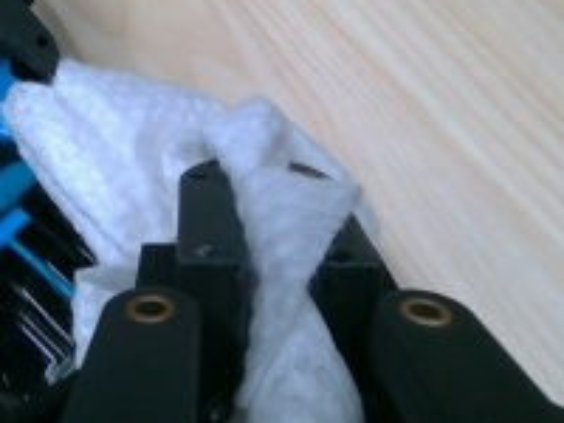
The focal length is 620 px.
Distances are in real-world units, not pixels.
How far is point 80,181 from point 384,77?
98 mm

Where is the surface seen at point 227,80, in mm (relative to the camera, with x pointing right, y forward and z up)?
(-15, 166, 36)

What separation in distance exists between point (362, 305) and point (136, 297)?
0.029 metres

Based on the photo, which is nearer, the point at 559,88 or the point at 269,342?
the point at 269,342

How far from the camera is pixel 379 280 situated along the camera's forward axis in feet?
0.265

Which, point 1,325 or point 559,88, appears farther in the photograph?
point 559,88

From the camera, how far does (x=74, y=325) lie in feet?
0.304

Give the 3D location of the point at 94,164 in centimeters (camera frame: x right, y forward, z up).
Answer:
(-3.3, 10.5, 0.8)

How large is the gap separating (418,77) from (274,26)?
0.042 meters

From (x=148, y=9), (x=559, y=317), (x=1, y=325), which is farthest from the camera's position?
(x=148, y=9)

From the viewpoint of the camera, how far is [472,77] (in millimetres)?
174

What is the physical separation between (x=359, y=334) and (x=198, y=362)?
0.088 ft

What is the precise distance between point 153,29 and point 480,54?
92 millimetres

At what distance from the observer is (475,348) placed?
0.221 ft

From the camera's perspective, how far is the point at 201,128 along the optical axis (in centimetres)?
10.5

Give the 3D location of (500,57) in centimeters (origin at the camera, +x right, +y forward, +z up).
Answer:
(5.9, 17.7, 4.3)

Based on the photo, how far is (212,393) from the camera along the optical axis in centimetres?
7.7

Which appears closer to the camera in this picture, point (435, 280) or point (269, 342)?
point (269, 342)

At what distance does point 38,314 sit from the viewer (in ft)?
0.301

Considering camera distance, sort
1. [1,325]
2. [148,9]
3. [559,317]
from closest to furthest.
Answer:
1. [1,325]
2. [559,317]
3. [148,9]

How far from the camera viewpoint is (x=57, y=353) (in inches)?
3.56

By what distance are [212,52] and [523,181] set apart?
0.286 ft

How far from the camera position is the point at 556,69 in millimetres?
177
